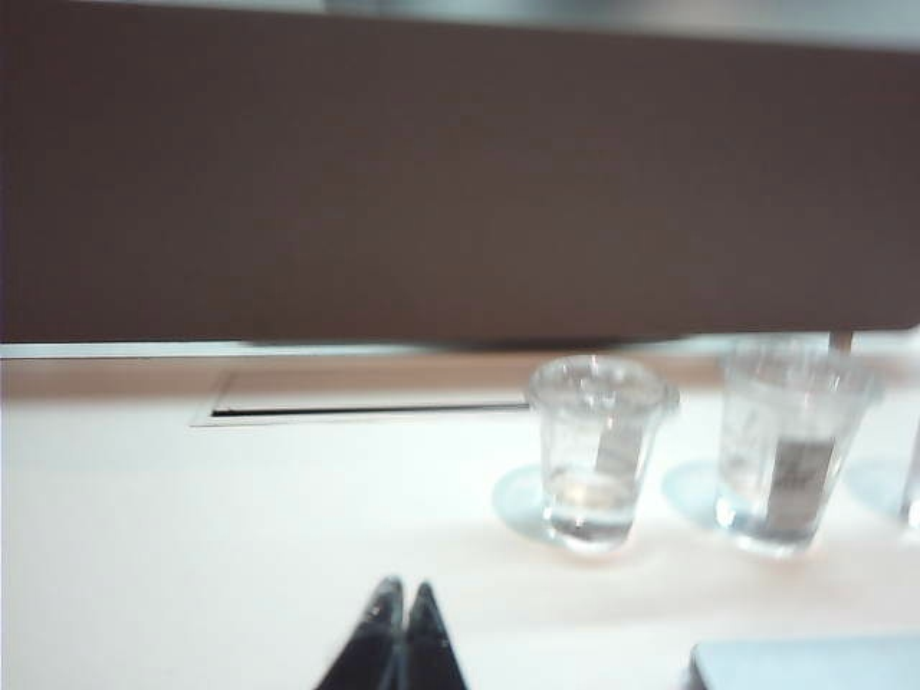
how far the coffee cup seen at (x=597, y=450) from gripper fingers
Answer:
32.5 centimeters
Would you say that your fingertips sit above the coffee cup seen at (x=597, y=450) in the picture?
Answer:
no
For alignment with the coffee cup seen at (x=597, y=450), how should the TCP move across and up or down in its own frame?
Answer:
right: 8.5 centimeters, then down: 17.4 centimeters
